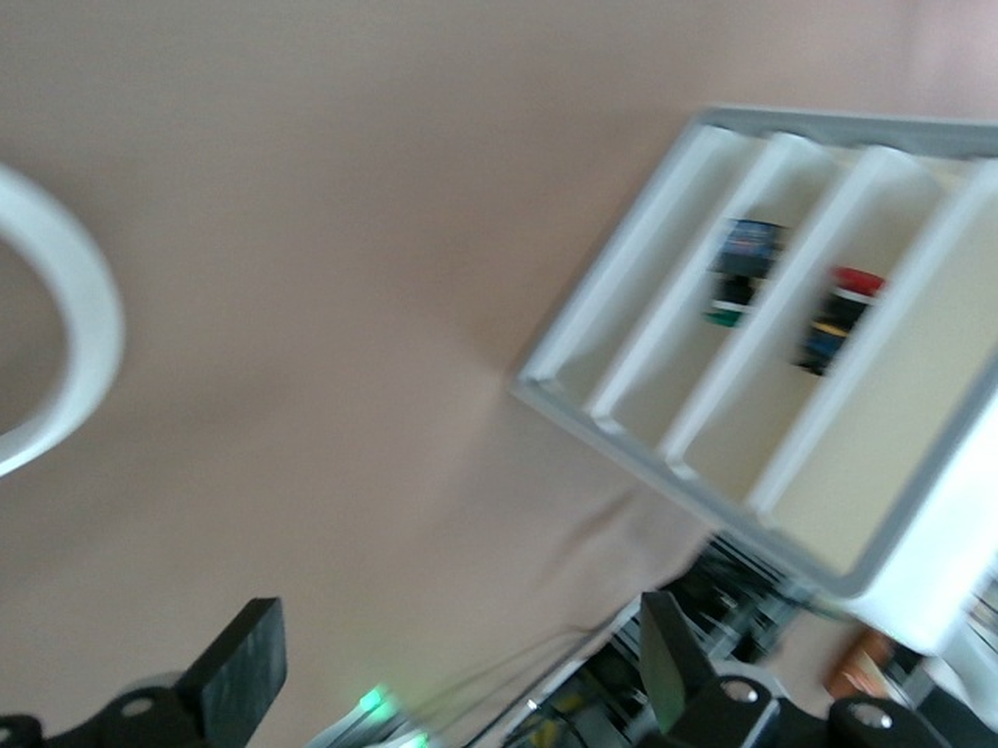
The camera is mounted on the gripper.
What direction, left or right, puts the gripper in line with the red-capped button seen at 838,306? right
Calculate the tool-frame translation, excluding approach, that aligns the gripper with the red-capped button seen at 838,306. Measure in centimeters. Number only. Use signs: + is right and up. (25.0, 9.2)
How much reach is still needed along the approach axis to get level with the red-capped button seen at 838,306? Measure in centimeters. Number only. 27.7
